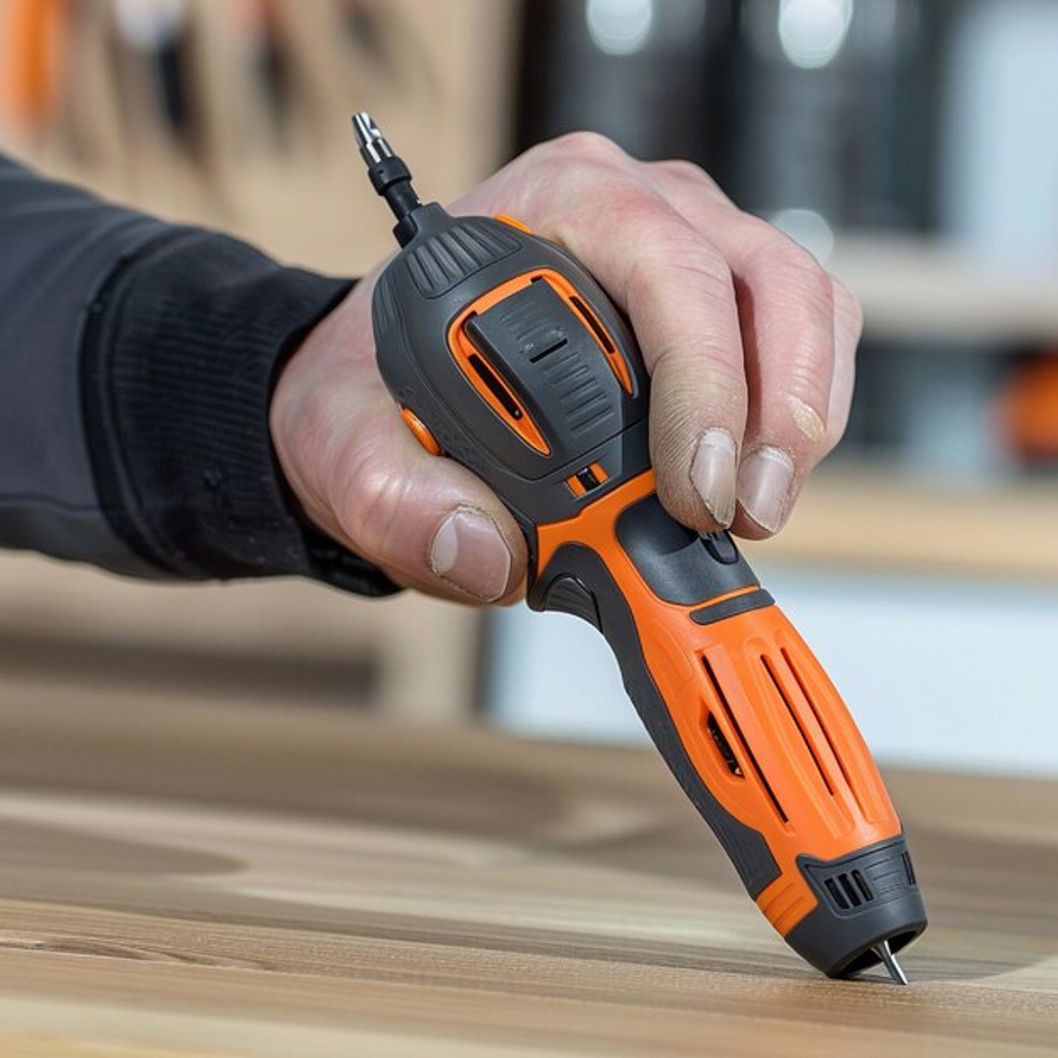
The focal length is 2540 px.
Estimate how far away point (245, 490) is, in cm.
71.1
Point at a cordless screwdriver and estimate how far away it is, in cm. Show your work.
Position in the image: (638, 567)
Opposite edges: (354, 120), (901, 979)
Size in pixels = √((901 − 354)² + (979 − 120)²) = 1018 px
Real size ≈ 23.0 cm
Depth = focal length × real size / size in pixels = 2540 × 23.0 / 1018 = 57.4 cm
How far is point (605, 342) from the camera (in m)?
0.584
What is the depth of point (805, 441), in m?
0.599
